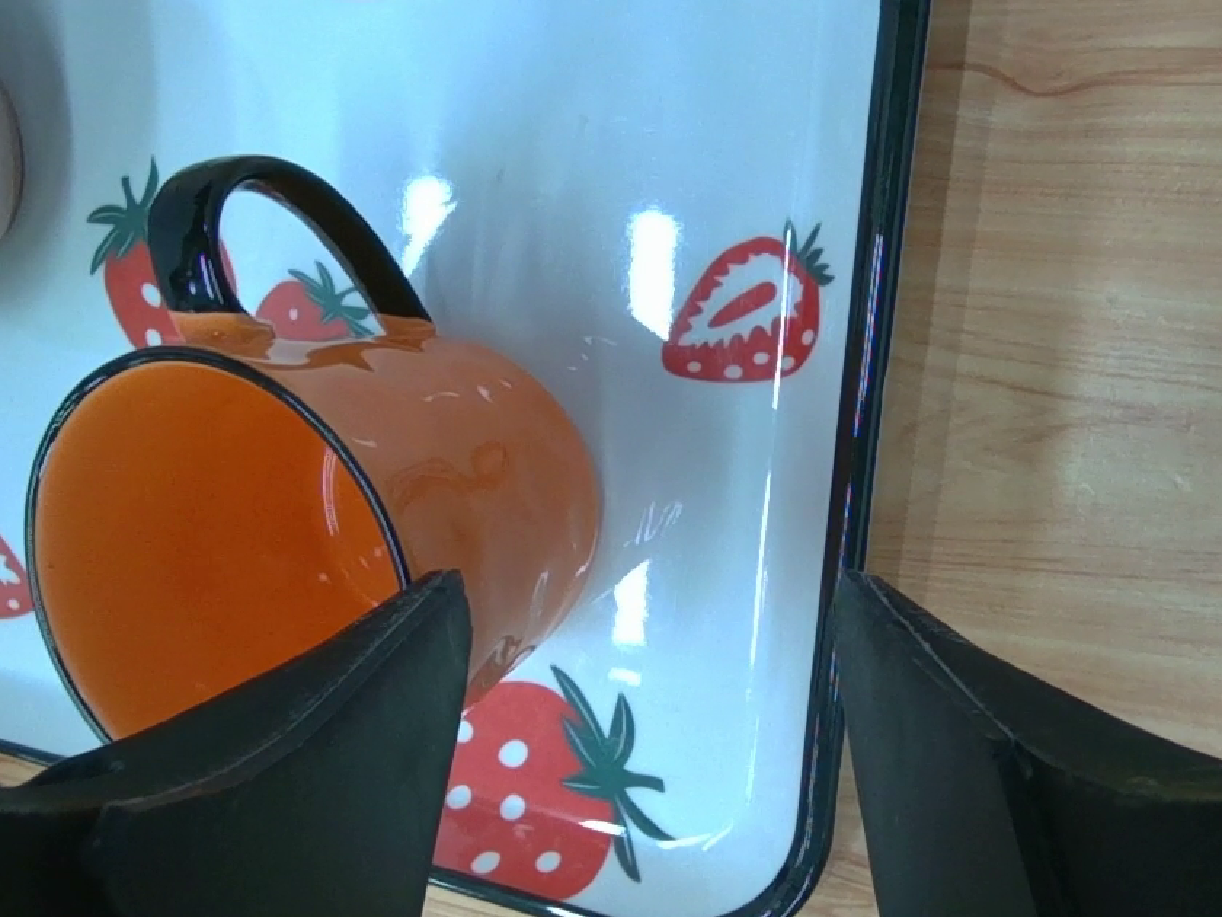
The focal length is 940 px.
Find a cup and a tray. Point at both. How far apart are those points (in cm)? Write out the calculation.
Cup: at (272, 475), depth ≈ 22.1 cm
Tray: at (608, 140), depth ≈ 20.9 cm
Offset in the image plane ≈ 10.9 cm
Depth offset = 22.1 - 20.9 = 1.2 cm
Straight-line distance = √(offset in the image plane² + depth offset²) = √(10.9² + 1.2²) = 11.0 cm
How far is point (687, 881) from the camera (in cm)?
23.8
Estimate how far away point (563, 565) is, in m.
0.209
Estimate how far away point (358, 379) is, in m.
0.164
